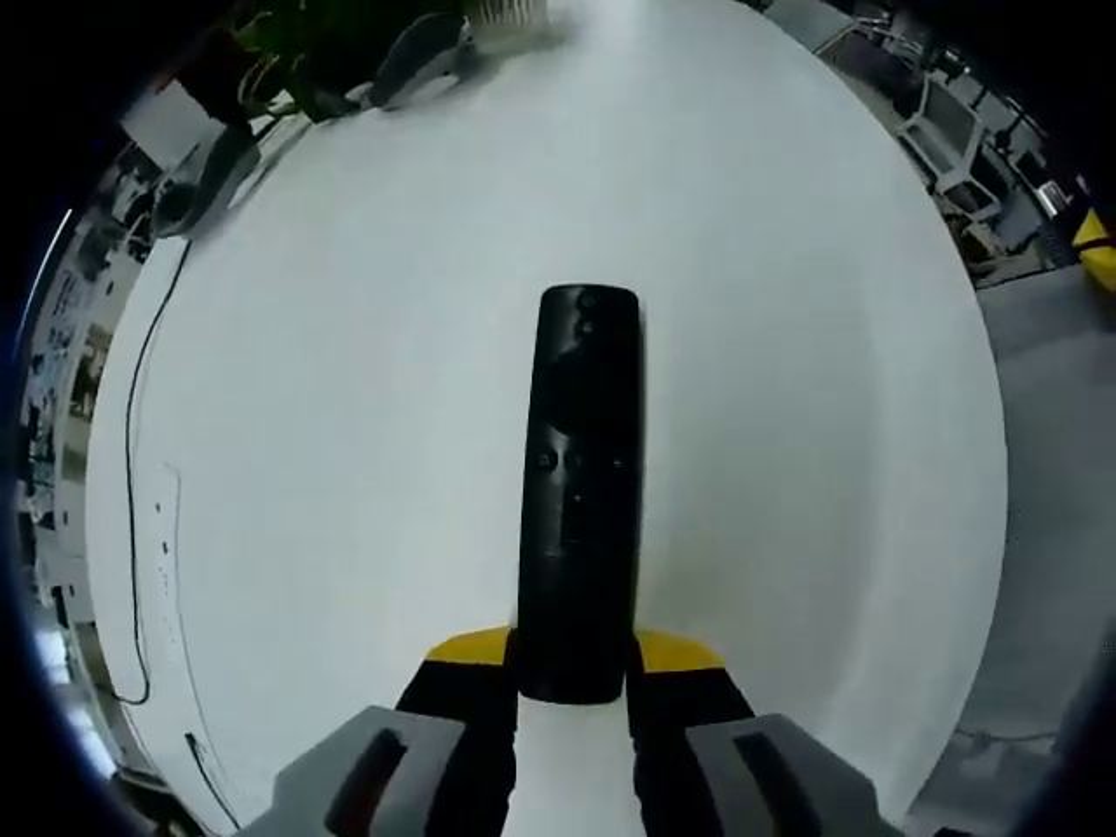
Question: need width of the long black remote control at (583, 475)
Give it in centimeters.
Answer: About 3.8 cm.

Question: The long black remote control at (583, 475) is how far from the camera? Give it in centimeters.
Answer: About 11.4 cm.

